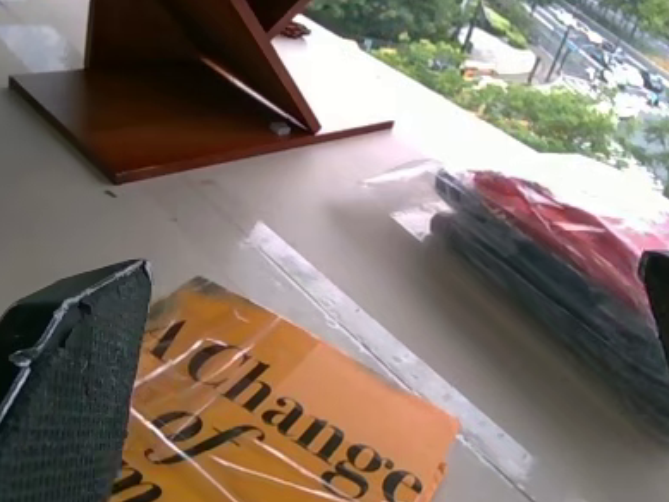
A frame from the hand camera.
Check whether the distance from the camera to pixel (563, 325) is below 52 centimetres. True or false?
true
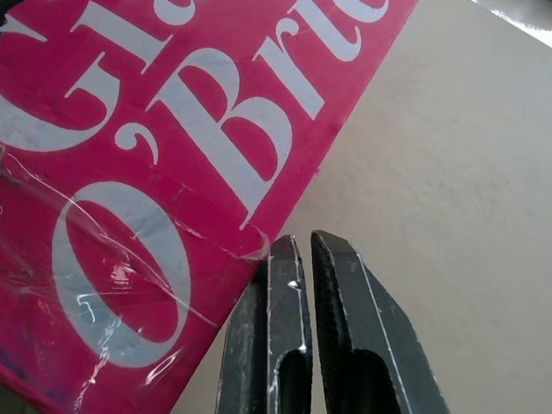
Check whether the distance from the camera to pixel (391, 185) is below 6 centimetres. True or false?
false
